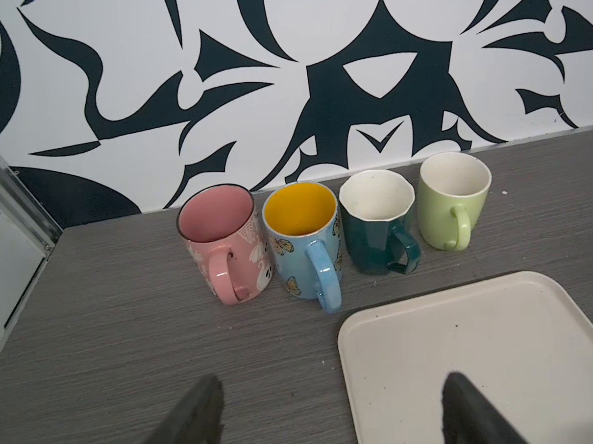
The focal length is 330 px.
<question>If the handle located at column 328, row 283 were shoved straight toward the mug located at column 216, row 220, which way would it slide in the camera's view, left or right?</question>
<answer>left</answer>
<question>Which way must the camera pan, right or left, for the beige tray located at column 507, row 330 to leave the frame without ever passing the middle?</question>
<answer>left</answer>
